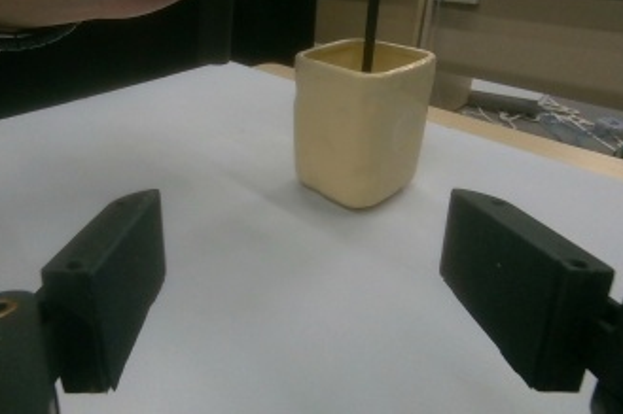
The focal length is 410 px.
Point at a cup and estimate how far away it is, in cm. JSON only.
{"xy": [360, 108], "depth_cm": 27.7}
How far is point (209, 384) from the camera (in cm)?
21.1
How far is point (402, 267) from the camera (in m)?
0.278
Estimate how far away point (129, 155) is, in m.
0.417
